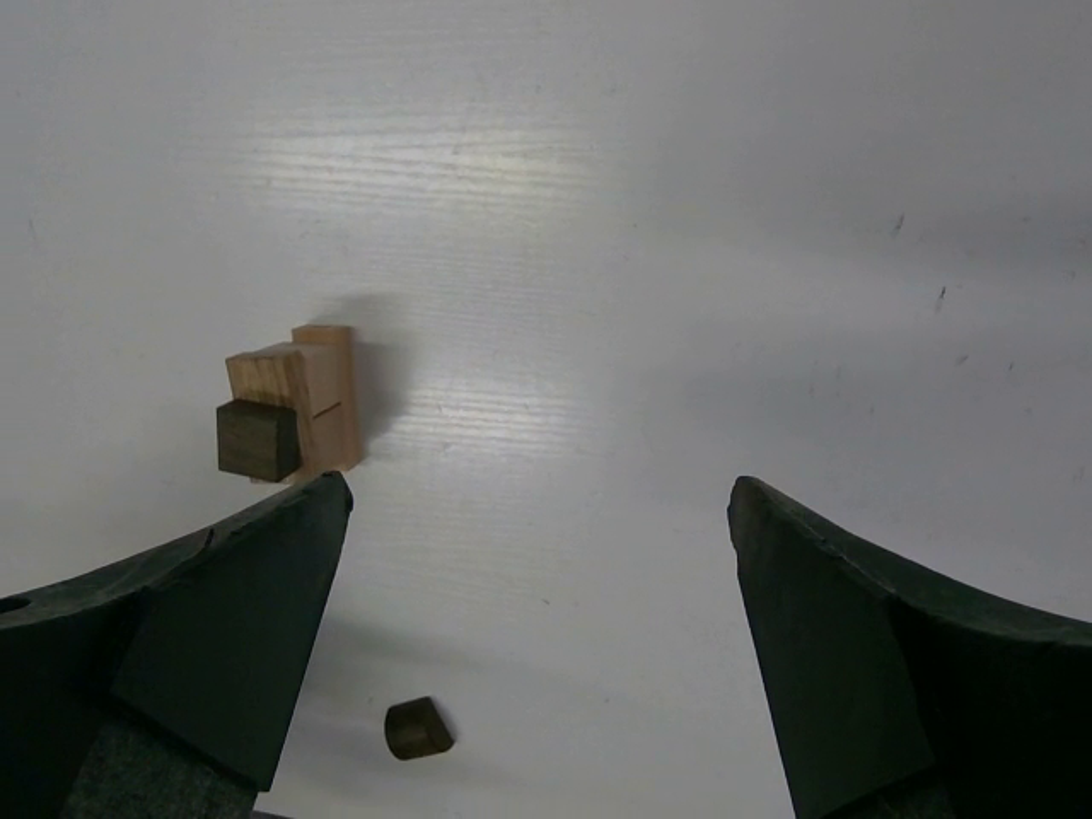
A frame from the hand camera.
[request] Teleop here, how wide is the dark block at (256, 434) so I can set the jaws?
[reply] About 0.033 m.
